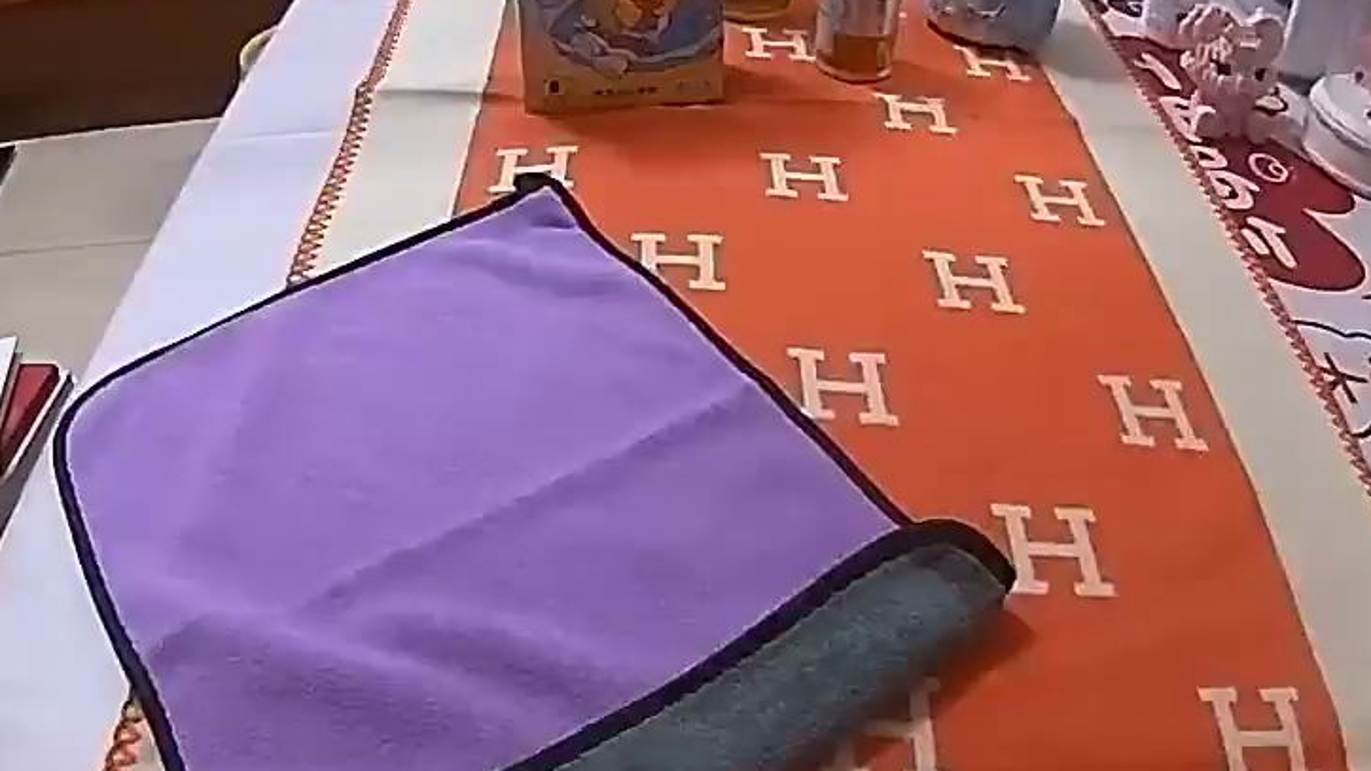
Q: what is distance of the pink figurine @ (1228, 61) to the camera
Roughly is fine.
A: 634 mm
